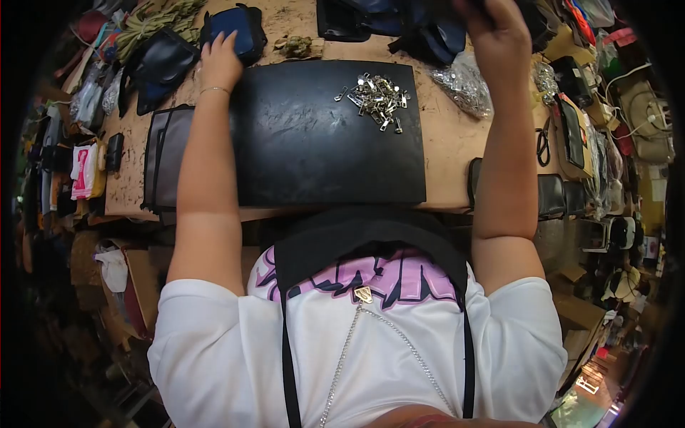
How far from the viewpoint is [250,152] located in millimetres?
367

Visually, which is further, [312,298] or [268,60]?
[268,60]

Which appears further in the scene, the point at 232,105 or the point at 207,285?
the point at 232,105

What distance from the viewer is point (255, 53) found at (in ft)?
1.169

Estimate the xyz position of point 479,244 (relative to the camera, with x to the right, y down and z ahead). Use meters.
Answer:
(0.198, 0.050, 0.285)

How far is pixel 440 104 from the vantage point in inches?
16.32

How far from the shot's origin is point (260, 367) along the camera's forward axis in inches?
5.08

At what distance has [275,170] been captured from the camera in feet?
1.218

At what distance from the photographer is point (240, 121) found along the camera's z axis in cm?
36.4

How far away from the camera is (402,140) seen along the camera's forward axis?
387mm

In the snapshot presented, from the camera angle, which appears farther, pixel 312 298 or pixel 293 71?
pixel 293 71

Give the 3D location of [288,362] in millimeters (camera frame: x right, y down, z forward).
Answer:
(-51, 128, 149)

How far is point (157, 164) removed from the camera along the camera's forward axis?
13.09 inches

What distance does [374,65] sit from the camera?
393 mm

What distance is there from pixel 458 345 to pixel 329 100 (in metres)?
0.424

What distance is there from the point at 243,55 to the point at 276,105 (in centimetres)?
16.6

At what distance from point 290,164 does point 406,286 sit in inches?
10.95

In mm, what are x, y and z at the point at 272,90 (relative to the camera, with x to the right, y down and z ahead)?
(-151, -237, 367)

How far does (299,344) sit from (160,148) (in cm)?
48.0

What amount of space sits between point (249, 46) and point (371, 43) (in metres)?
0.276

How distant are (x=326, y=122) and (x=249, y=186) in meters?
0.182
